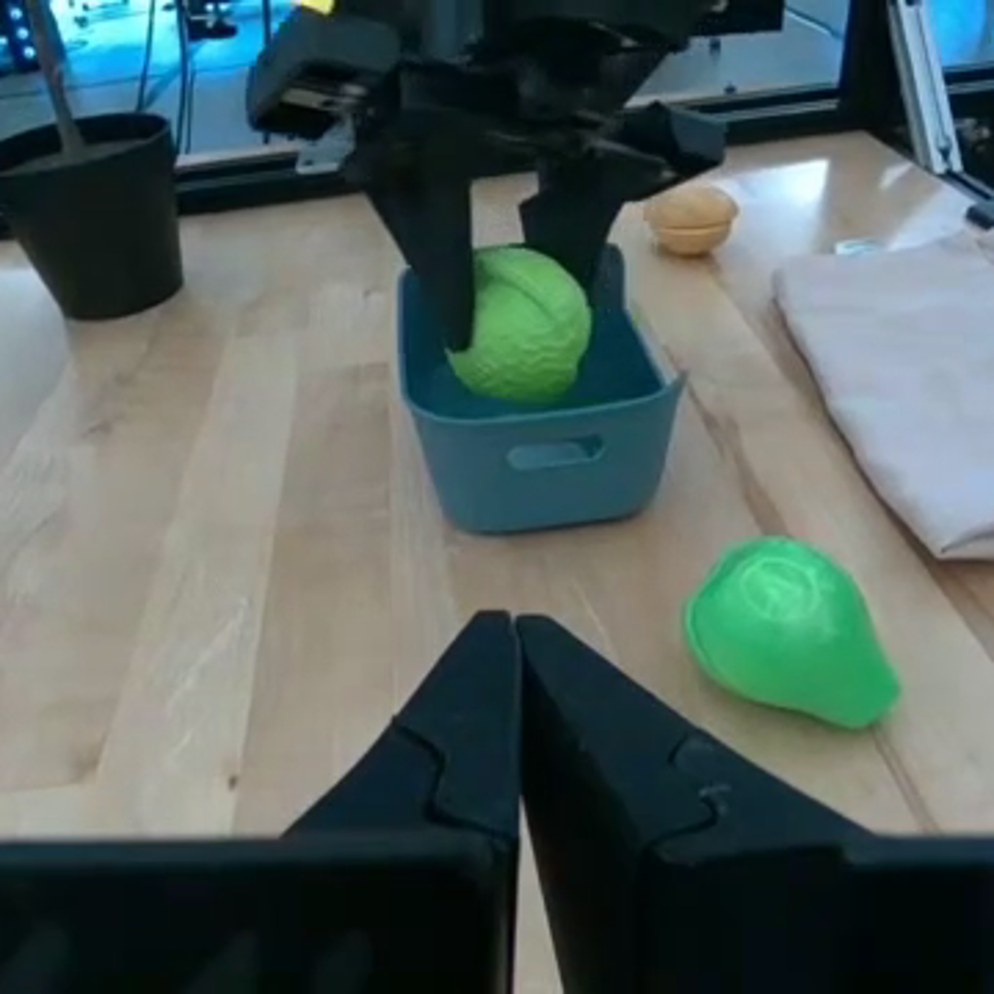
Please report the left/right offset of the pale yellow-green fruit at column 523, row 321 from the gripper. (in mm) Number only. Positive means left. -18
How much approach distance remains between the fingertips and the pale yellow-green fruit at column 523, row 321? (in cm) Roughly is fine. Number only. 21
